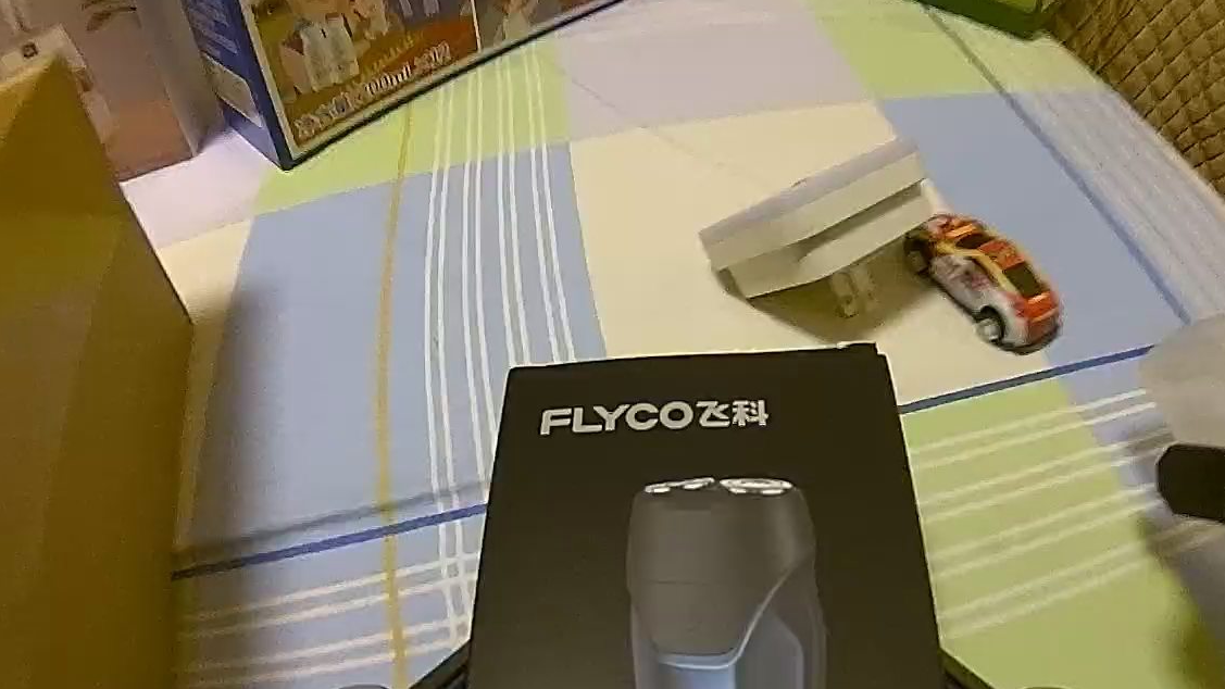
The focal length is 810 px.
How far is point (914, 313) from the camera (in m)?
0.276
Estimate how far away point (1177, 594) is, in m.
0.214
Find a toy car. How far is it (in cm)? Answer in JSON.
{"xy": [978, 267], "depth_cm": 26.4}
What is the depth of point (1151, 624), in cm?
20.9
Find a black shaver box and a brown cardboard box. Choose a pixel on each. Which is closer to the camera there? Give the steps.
Black shaver box: at (707, 684), depth: about 11.9 cm
Brown cardboard box: at (24, 330), depth: about 14.6 cm
Depths: 11.9 < 14.6
Closer: black shaver box
